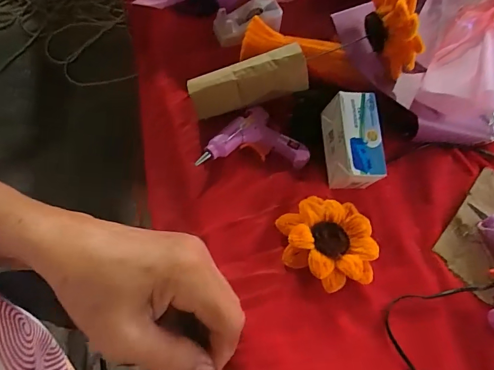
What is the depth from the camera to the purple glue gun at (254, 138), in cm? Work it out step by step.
Edges: (201, 154), (310, 158)
True span across the view ≈ 14.1 cm
Span in the image = sqrt((310 - 201)^2 + (158 - 154)^2) = 109 px
Focal length ≈ 380 px
Distance from the camera = focal length * true span / span in the image = 380 * 14.1 / 109 = 49.2 cm
